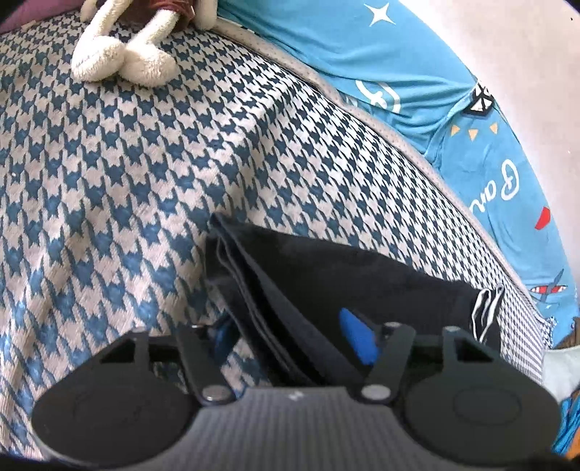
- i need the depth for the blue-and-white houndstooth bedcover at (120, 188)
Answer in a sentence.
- It's about 145 millimeters away.
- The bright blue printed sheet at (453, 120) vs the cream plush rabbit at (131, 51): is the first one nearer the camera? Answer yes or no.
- No.
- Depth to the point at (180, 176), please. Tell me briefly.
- Roughly 171 millimeters from the viewpoint.
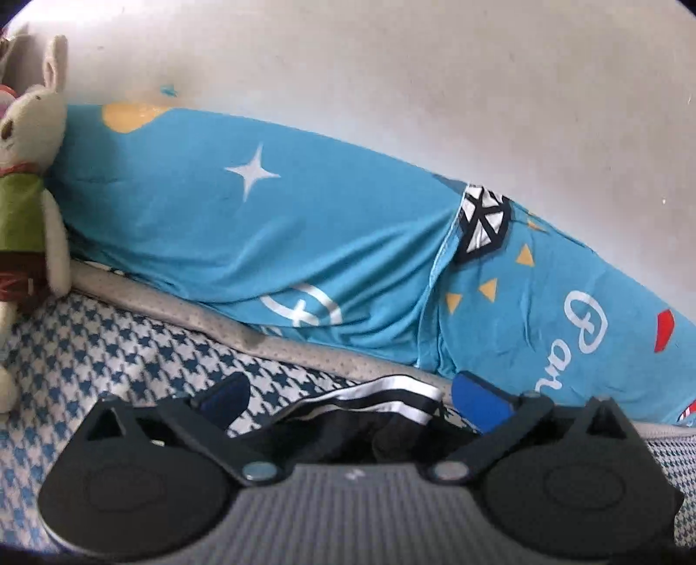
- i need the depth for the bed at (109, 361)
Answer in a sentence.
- It's about 205 millimeters away.
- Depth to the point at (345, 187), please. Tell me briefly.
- Roughly 260 millimeters from the viewpoint.
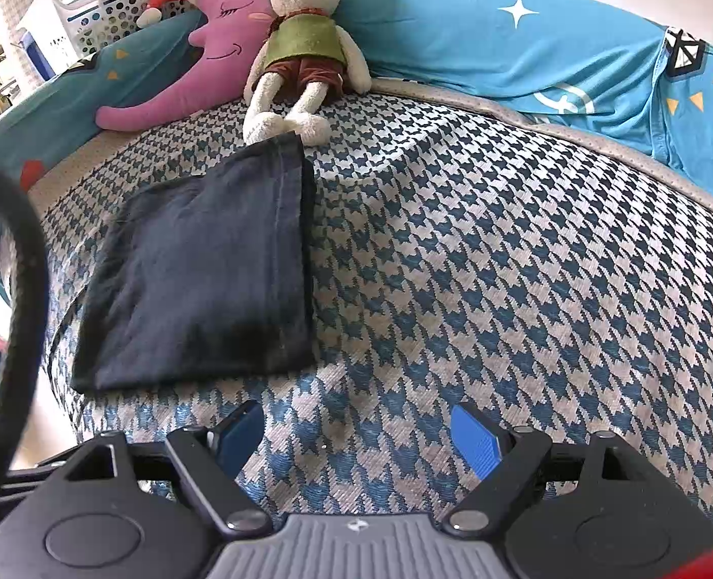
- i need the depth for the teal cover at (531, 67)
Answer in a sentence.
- It's about 350 millimeters away.
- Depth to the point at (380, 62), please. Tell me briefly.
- Roughly 461 millimeters from the viewpoint.
